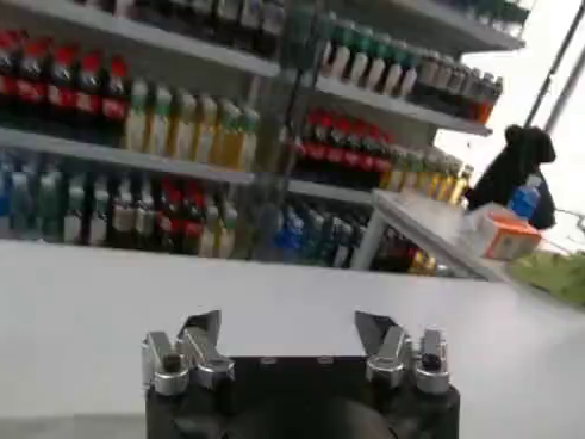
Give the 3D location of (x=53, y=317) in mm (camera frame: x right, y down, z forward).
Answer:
(-235, 96, 367)

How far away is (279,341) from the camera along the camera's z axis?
44.4cm

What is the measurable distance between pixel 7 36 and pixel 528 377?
141.4 cm

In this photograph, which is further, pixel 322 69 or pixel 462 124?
pixel 462 124

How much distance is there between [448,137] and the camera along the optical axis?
2028 millimetres

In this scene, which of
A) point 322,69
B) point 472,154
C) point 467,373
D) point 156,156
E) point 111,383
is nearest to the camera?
point 111,383

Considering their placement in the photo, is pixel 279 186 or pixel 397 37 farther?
pixel 397 37

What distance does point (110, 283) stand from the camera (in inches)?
17.59

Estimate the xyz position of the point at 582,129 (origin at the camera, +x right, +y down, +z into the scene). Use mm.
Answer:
(2181, -678, 3118)

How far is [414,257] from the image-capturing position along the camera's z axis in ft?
5.886

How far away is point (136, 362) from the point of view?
350mm

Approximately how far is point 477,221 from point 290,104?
620 millimetres

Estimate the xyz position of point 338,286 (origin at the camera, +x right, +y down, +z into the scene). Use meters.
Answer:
(0.071, 0.104, 0.614)

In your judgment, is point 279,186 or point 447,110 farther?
point 447,110

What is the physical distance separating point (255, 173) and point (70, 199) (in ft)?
1.944

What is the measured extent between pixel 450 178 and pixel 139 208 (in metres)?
1.238

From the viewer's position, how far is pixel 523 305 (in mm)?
782

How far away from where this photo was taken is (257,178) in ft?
4.413

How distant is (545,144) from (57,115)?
1669 mm

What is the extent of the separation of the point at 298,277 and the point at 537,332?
0.429 m

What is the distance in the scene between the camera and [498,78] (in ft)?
5.410

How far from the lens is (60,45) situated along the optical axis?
44.70 inches

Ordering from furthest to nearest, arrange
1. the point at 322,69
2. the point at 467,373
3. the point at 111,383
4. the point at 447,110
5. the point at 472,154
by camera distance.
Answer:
1. the point at 472,154
2. the point at 447,110
3. the point at 322,69
4. the point at 467,373
5. the point at 111,383
